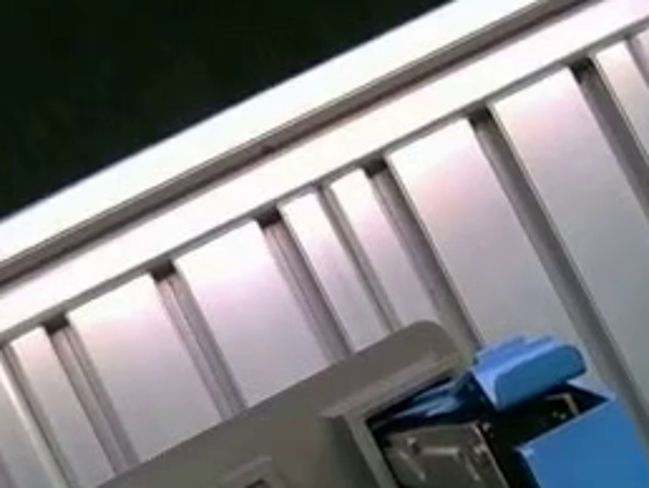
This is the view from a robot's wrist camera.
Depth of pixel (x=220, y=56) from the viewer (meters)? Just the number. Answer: 1.183
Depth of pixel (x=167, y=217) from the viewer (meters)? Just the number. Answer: 0.334
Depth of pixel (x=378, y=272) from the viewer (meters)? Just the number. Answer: 0.335
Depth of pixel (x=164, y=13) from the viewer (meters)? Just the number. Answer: 1.189
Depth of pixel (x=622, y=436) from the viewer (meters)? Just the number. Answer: 0.174
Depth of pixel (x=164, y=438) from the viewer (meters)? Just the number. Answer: 0.318
